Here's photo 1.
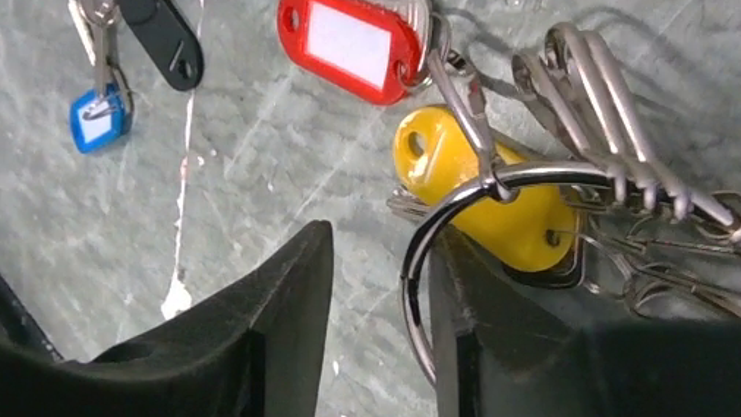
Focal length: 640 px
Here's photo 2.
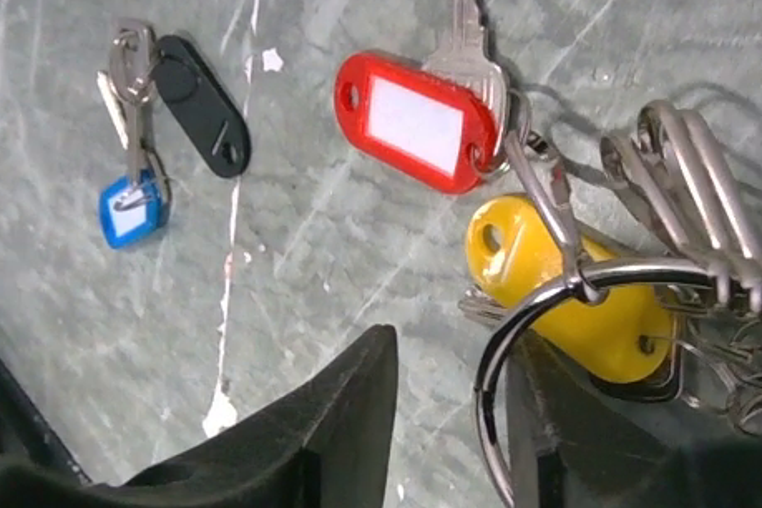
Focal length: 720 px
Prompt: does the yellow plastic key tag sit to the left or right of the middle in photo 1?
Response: right

